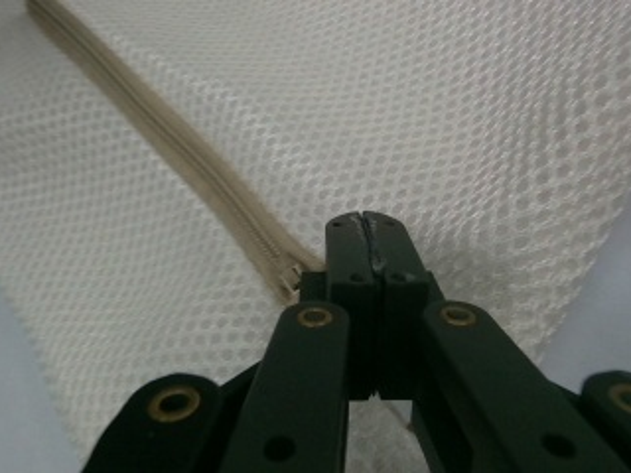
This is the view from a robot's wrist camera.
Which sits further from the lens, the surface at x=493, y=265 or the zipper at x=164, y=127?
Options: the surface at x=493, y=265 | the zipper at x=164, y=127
the zipper at x=164, y=127
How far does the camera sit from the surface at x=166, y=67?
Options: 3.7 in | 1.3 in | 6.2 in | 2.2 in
6.2 in
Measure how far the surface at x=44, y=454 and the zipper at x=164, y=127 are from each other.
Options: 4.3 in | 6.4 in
4.3 in
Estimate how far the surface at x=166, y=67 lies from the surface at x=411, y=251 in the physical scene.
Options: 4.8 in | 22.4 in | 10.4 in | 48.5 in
4.8 in
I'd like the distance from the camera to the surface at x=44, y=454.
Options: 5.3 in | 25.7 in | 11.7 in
5.3 in
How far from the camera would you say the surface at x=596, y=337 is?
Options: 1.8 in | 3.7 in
3.7 in
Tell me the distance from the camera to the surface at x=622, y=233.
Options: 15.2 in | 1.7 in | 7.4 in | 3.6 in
3.6 in
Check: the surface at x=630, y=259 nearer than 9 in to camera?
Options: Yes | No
Yes
